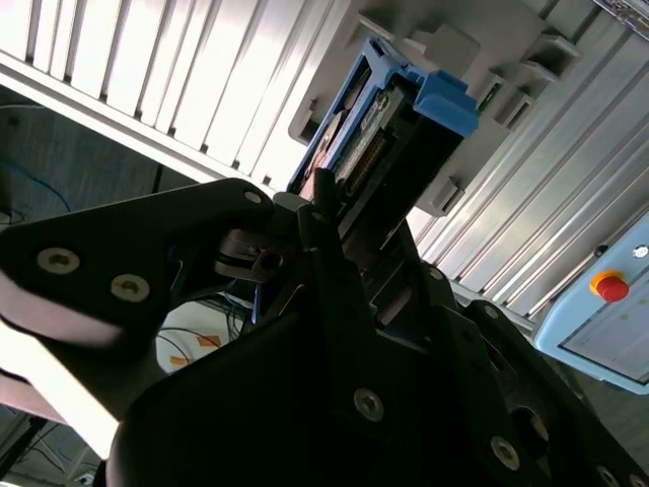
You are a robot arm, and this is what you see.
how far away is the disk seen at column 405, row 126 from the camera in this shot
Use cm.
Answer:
about 12.4 cm
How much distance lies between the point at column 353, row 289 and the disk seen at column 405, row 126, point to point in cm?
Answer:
about 5.9 cm
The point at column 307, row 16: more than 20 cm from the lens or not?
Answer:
yes
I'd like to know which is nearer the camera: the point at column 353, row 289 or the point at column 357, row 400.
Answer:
the point at column 357, row 400
